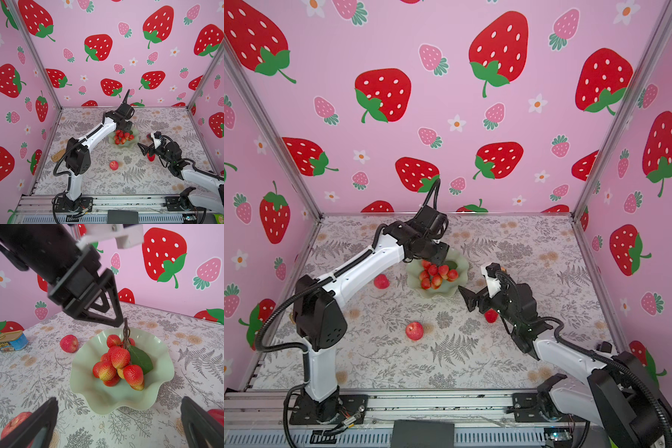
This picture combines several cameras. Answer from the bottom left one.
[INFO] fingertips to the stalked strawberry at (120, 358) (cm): 15.0
